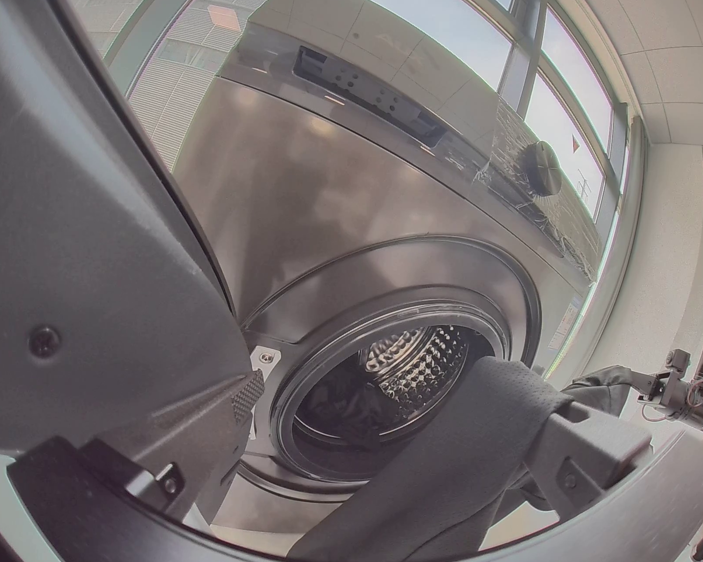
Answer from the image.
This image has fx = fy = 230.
Give me the range from the camera to point x=307, y=327.
(A) 19.0 cm
(B) 8.7 cm
A
what is distance of point x=240, y=214 to the camera
(A) 20.6 cm
(B) 14.2 cm
B
From where this photo was taken, how far away is point x=339, y=206?
(A) 7.5 cm
(B) 15.4 cm
(C) 3.6 cm
(D) 31.8 cm
B
Is point x=330, y=359 further away from the camera than point x=461, y=151?
(A) Yes
(B) No
A
So which is further, point x=539, y=228 or point x=423, y=175?
(A) point x=423, y=175
(B) point x=539, y=228
B
